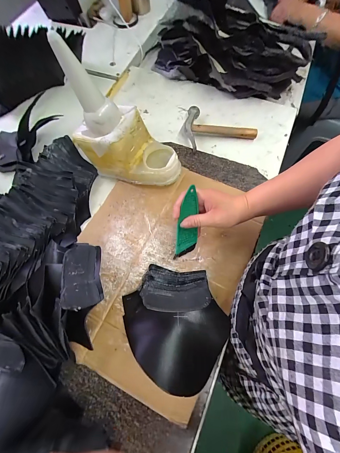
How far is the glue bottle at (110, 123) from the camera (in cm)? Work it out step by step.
Edges: (47, 34), (175, 180)
Real size across the line of sight ≈ 37.5 cm
Apparent size = sqrt((175 - 47)^2 + (180 - 34)^2) = 194 px
Focal length ≈ 220 px
Depth = focal length * real size / apparent size = 220 * 37.5 / 194 = 42.5 cm
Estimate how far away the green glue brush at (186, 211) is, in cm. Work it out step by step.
Edges: (192, 185), (185, 254)
Real size across the line of sight ≈ 12.3 cm
Apparent size = sqrt((192 - 185)^2 + (254 - 185)^2) = 69 px
Depth = focal length * real size / apparent size = 220 * 12.3 / 69 = 39.2 cm
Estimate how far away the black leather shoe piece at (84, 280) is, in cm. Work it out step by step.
Edges: (81, 243), (81, 309)
Real size across the line of sight ≈ 10.6 cm
Apparent size = 309 - 243 = 66 px
Depth = focal length * real size / apparent size = 220 * 10.6 / 66 = 35.3 cm
